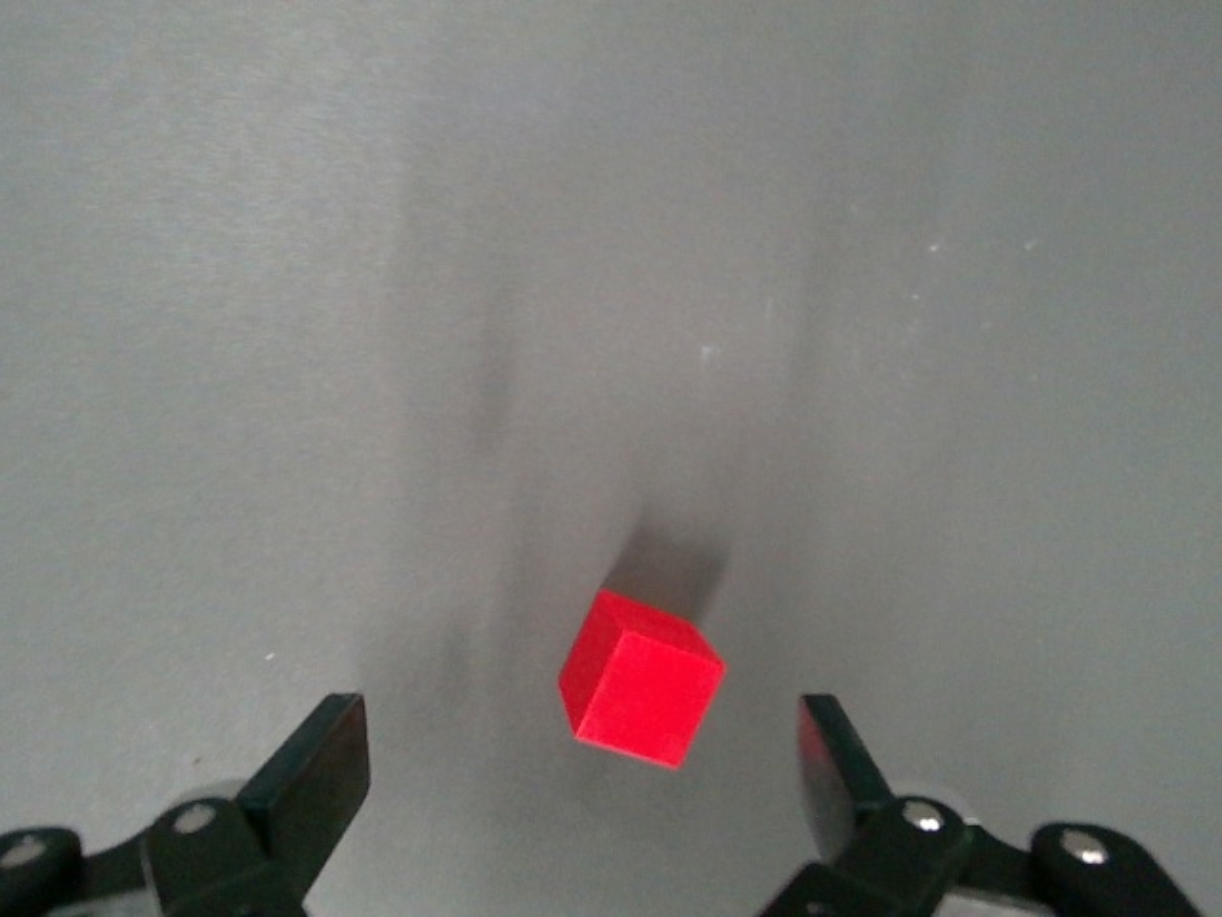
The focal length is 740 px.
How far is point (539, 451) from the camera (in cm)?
22.9
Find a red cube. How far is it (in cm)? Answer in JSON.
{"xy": [642, 673], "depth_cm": 20.7}
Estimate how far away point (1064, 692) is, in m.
0.29
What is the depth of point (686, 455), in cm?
23.9
